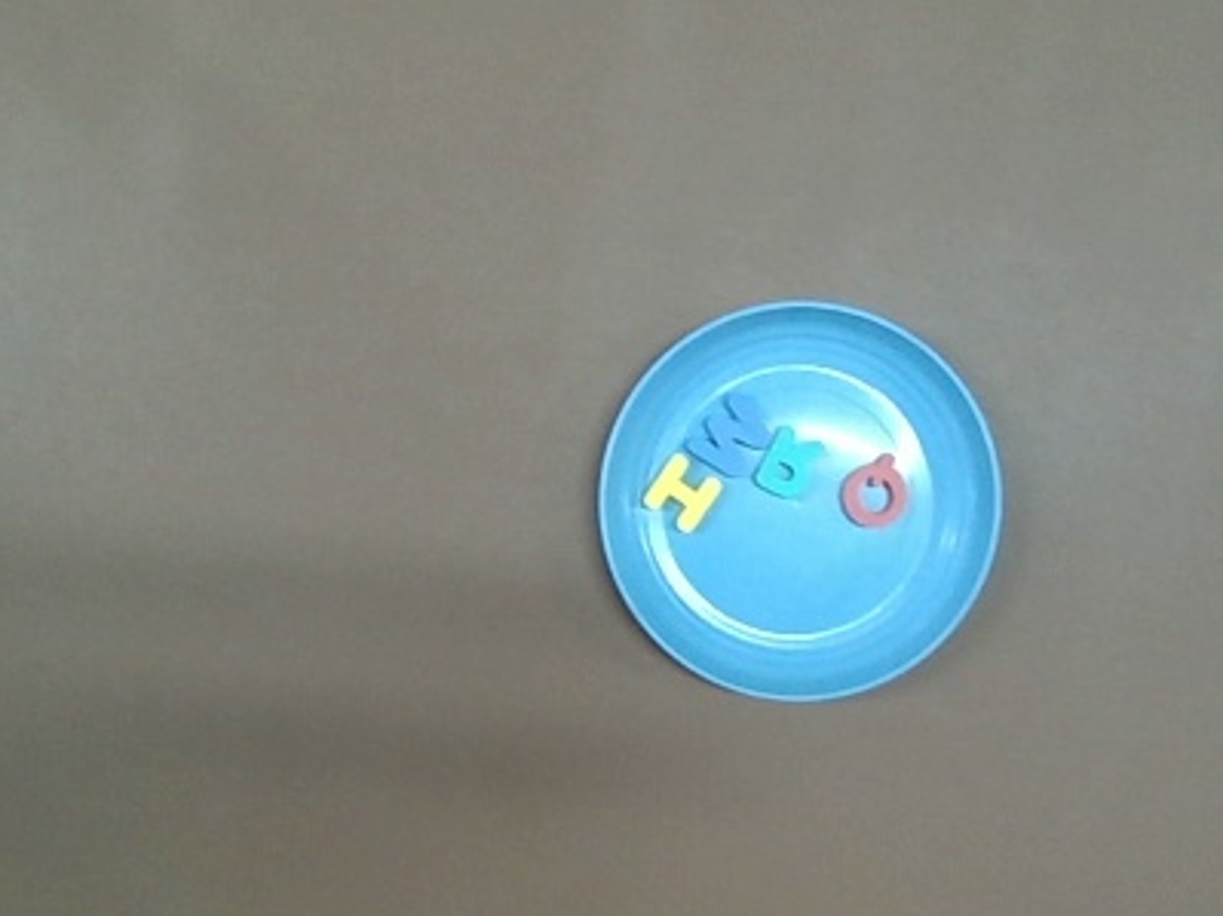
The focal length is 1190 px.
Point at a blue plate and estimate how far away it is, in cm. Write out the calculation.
Pixel: (801, 476)
Endpoints: (599, 502), (1000, 502)
Apparent size = 1000 - 599 = 401 px
Actual size ≈ 19.8 cm
Depth = focal length * actual size / apparent size = 1190 * 19.8 / 401 = 58.8 cm
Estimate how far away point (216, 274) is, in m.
0.608
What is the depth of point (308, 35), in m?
0.596
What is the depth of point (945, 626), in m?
0.587
